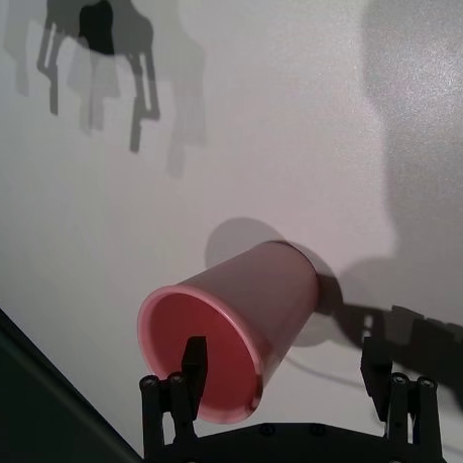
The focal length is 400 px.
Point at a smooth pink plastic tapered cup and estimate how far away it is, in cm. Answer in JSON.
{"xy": [250, 303], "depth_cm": 16.6}
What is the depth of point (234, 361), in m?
0.198
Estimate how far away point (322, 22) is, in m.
0.182
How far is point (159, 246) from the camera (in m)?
0.283
